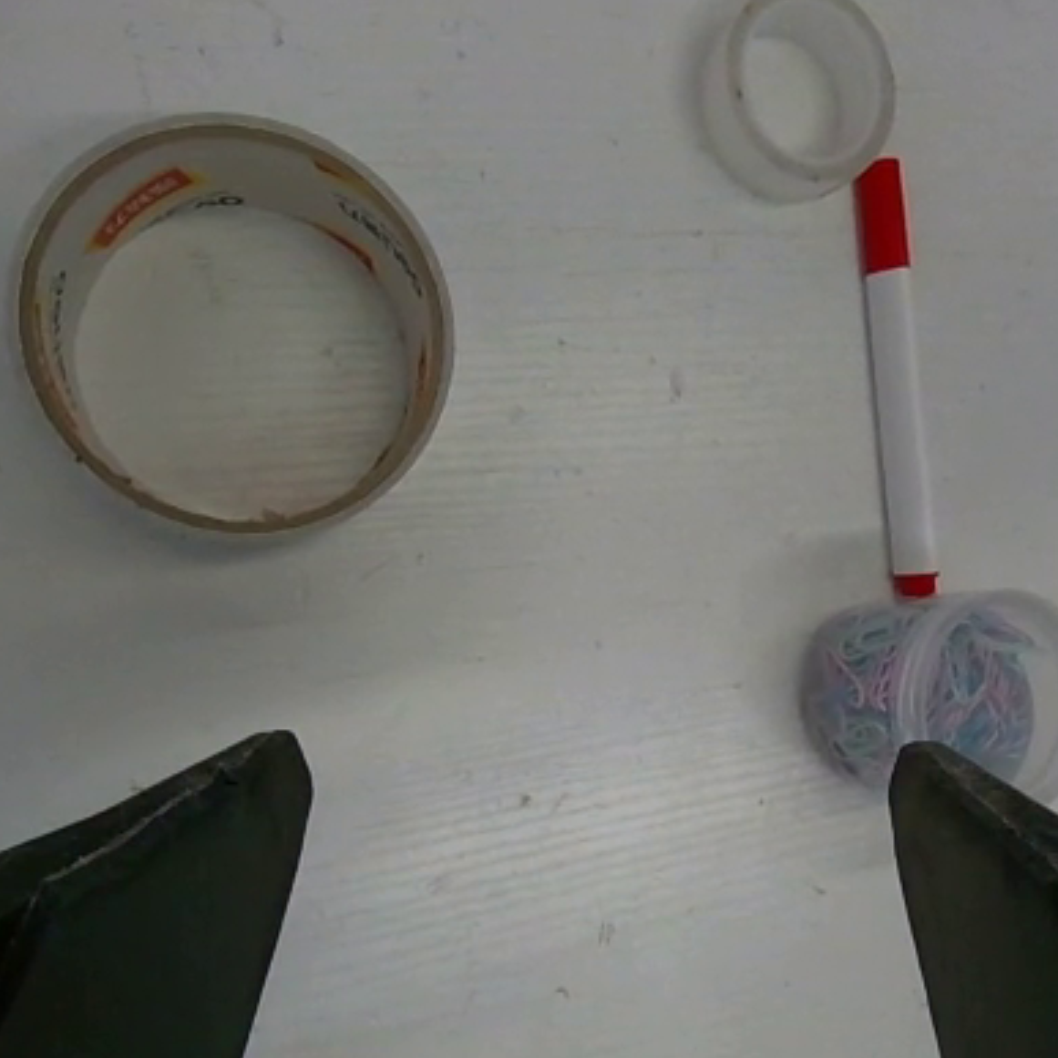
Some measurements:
Input: the beige tape roll, width
Give it in mm. Tell me briefly.
Output: Just about 83 mm.
Input: please estimate depth for the marker
Give it in mm. Tell me briefly.
Output: Roughly 310 mm.
Input: What is the distance between the beige tape roll at column 151, row 173 and the red cap at column 881, row 187, measured point to point in mm? Tell me briefly.
Output: Roughly 189 mm.
